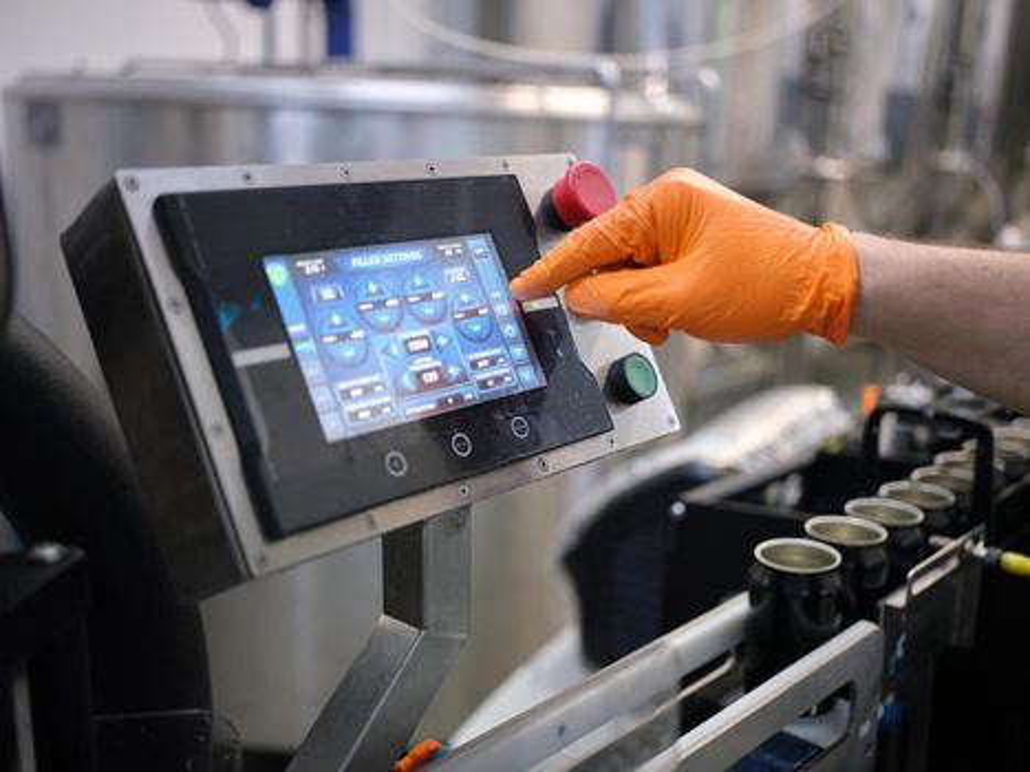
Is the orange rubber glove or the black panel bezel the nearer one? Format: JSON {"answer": "black panel bezel"}
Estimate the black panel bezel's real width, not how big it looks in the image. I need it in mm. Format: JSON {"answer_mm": 247}
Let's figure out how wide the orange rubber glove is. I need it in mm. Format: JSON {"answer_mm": 96}
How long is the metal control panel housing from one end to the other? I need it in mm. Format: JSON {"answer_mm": 291}
